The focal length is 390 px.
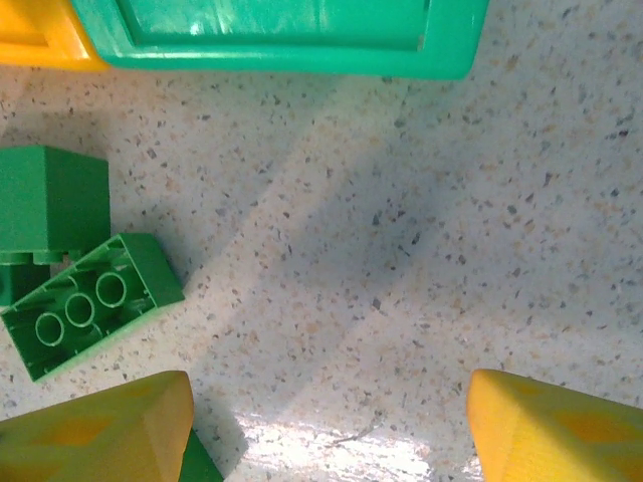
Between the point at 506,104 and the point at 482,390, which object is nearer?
the point at 482,390

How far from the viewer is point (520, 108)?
13.7 centimetres

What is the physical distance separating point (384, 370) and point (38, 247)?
133 mm

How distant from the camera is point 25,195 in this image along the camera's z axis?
0.460 feet

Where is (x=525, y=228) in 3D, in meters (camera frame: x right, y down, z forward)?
(0.072, -0.006, 0.138)

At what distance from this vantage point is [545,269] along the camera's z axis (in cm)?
13.7

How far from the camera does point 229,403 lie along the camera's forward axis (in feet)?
0.526

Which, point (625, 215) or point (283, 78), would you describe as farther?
point (283, 78)

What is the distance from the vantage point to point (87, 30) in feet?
0.404

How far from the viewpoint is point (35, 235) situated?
14.0 cm

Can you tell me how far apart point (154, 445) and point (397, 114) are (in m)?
0.127

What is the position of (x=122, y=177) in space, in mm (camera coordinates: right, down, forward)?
(-86, -29, 168)

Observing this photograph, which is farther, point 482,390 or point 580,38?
point 580,38

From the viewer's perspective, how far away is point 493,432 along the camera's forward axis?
0.264ft

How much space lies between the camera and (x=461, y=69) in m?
0.113

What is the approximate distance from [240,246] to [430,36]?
3.91 inches

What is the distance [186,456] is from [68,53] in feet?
0.493
